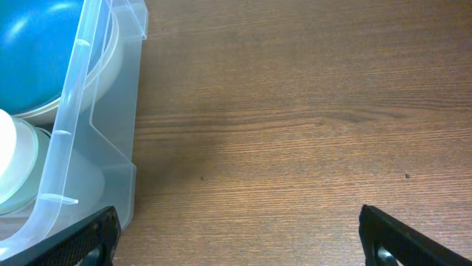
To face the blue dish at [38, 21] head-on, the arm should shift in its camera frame up.
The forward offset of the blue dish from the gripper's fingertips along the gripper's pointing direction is 0.30 metres.
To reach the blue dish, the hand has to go left.
